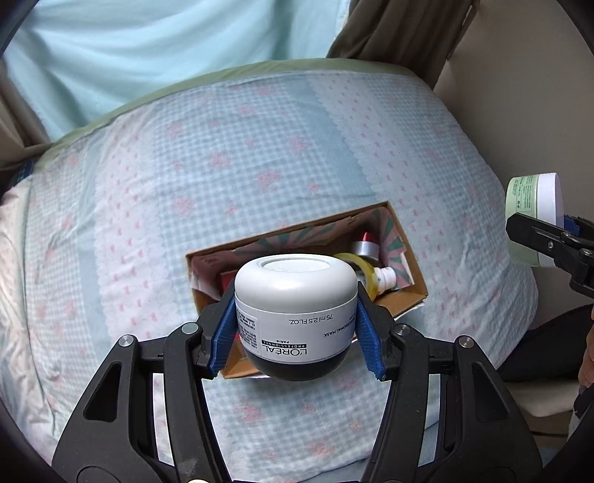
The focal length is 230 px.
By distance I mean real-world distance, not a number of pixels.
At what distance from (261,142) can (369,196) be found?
0.833 feet

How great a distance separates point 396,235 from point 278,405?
34.7 cm

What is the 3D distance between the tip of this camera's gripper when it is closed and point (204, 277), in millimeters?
224

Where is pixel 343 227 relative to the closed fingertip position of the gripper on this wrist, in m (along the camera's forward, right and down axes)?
(0.238, 0.076, -0.035)

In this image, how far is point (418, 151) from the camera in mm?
512

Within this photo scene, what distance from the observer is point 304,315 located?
7.8 cm

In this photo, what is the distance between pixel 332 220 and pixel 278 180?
0.160 metres

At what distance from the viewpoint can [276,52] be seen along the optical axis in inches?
28.66

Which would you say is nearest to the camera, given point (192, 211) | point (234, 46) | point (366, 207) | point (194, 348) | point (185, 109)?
point (194, 348)

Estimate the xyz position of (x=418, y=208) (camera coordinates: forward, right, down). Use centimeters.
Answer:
(45.9, 27.1, -4.4)

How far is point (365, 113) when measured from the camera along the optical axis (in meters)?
0.529

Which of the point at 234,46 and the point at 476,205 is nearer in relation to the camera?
the point at 476,205

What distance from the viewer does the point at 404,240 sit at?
1.073 ft

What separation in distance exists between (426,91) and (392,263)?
2.261 ft

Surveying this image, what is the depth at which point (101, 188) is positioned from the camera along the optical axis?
1.261ft

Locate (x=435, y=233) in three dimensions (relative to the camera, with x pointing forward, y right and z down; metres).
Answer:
(0.445, 0.308, 0.013)

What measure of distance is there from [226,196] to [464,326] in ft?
1.899

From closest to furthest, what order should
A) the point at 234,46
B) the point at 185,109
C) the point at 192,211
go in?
the point at 192,211 < the point at 185,109 < the point at 234,46

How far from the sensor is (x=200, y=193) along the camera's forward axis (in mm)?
410

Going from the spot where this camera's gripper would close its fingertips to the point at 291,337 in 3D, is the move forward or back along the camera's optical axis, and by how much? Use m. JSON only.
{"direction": "back", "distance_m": 0.052}

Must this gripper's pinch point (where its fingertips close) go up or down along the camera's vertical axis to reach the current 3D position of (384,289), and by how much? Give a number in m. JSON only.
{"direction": "down", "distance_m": 0.069}

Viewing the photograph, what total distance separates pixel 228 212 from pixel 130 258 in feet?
0.721

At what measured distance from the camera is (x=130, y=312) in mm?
318

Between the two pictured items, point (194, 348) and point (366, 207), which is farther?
point (366, 207)

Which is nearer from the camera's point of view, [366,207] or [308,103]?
[366,207]

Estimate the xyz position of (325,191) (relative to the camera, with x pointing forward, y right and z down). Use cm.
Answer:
(43.8, 5.5, -7.0)

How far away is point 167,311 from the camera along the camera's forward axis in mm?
332
